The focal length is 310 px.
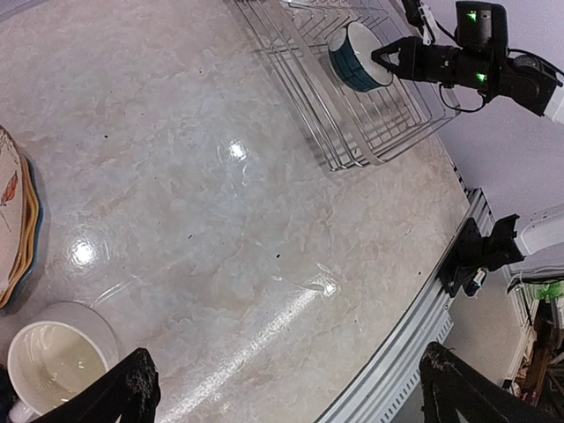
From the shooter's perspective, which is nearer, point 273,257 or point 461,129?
point 273,257

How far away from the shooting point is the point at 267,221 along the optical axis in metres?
0.383

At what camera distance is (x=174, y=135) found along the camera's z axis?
346 mm

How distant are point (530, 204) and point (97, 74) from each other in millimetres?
889

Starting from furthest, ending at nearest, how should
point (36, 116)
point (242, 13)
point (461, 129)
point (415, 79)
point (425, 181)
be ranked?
point (461, 129)
point (425, 181)
point (242, 13)
point (415, 79)
point (36, 116)

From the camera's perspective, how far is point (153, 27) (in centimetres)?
35.2

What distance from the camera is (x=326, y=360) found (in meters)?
0.386

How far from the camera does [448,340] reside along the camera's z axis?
1.700 ft

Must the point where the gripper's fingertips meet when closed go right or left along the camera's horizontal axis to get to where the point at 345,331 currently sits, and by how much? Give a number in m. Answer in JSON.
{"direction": "right", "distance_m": 0.085}

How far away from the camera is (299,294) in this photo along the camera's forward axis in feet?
1.264

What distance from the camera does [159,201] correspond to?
12.76 inches

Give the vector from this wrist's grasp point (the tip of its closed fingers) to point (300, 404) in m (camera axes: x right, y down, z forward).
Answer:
(0.021, 0.202, 0.260)

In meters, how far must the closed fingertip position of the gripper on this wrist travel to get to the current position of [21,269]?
0.251

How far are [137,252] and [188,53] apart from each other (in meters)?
0.267

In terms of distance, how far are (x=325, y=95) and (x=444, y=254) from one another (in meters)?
0.376

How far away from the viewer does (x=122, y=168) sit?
30.9cm

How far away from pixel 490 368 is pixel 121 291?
821mm

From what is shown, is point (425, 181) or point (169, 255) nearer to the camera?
point (169, 255)

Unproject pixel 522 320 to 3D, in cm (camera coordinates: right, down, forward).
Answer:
(74.8, 33.8, 73.2)

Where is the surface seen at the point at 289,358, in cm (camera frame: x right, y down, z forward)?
(0.8, 18.3, 36.2)

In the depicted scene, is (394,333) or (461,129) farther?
(461,129)

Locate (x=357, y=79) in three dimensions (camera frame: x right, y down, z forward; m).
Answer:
(0.117, -0.208, 0.450)

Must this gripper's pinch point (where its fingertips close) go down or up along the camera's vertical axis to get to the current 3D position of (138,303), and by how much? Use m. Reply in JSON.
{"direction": "down", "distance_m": 0.045}

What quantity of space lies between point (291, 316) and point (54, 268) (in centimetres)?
28.1

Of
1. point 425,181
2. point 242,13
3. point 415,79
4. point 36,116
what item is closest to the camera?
point 36,116

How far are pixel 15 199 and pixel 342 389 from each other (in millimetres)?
456

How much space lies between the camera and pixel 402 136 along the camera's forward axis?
0.551 meters
